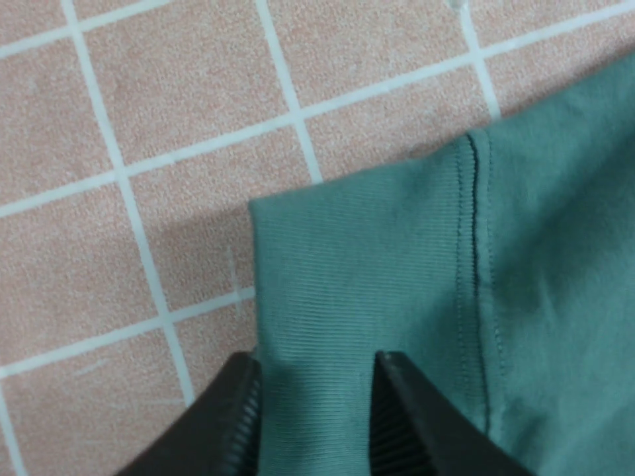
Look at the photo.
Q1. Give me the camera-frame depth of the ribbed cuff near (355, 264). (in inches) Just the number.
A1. 5.3

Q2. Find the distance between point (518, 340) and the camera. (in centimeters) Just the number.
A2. 13.4

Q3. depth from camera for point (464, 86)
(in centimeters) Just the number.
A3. 15.0

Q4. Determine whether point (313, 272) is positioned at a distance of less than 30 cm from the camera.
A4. Yes.

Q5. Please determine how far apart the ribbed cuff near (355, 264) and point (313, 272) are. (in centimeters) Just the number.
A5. 1.0

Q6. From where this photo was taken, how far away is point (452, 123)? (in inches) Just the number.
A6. 5.9

